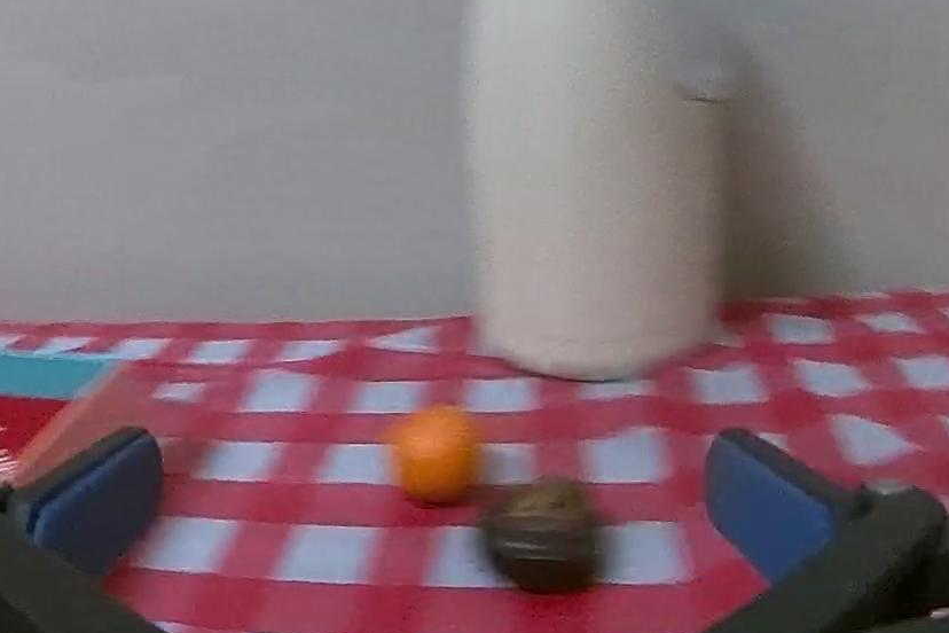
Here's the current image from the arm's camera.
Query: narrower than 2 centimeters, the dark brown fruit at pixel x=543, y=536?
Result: no
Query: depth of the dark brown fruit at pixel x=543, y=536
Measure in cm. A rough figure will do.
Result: around 26 centimeters
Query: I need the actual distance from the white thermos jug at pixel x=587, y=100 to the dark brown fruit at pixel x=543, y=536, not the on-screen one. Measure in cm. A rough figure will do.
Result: around 20 centimeters
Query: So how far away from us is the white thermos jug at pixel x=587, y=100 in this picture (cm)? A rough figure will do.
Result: around 38 centimeters
